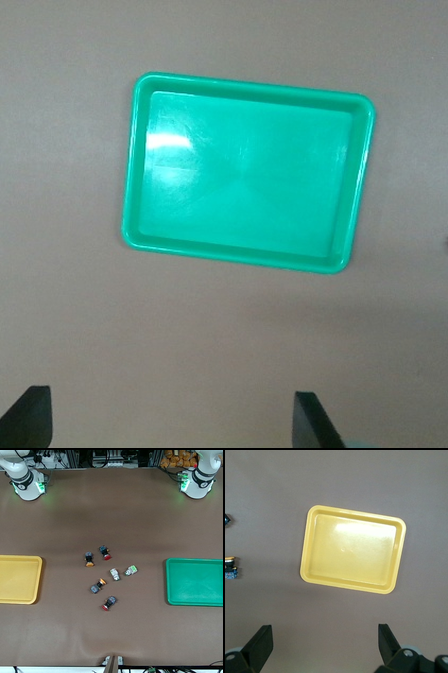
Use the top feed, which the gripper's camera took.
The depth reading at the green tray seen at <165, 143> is 60.9 cm.
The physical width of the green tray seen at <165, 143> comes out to 33.6 cm.
